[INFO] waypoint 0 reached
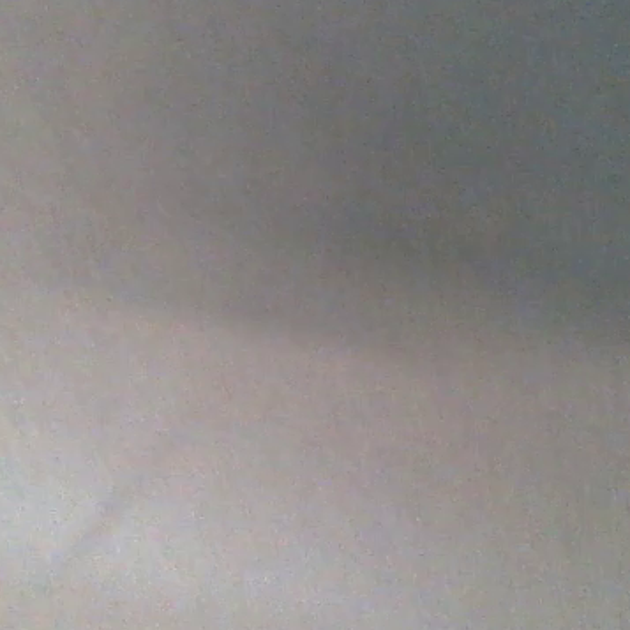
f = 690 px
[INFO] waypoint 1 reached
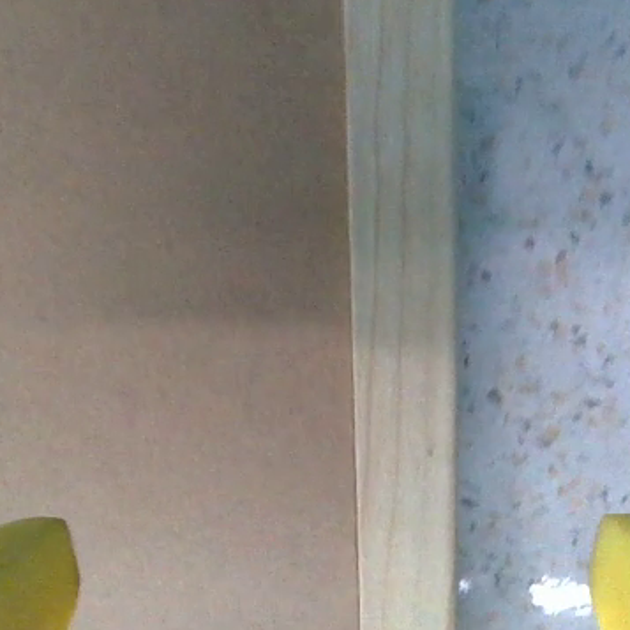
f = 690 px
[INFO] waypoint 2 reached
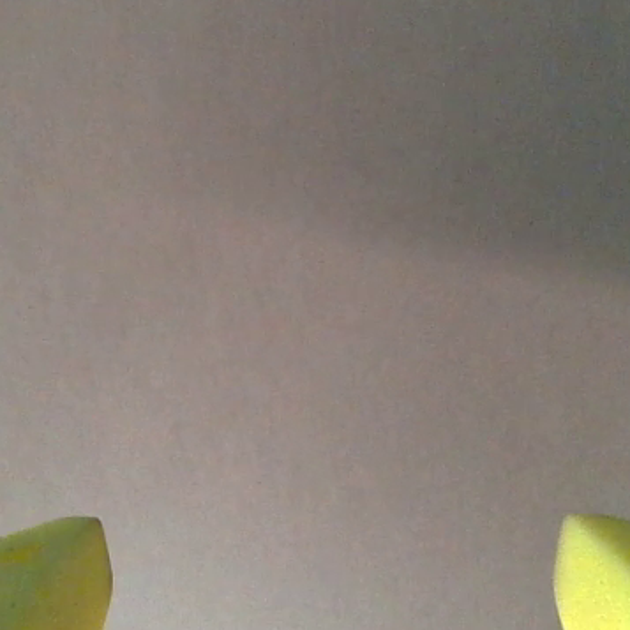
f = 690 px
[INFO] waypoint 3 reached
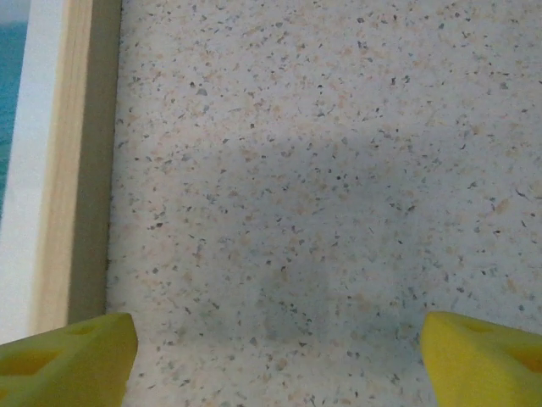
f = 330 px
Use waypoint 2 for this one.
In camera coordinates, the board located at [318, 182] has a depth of 19.8 cm.
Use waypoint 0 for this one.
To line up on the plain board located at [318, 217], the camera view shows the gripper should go up.
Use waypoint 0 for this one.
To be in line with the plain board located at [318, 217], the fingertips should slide 0.2 cm left.
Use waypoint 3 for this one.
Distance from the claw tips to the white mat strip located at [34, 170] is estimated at 14.4 cm.
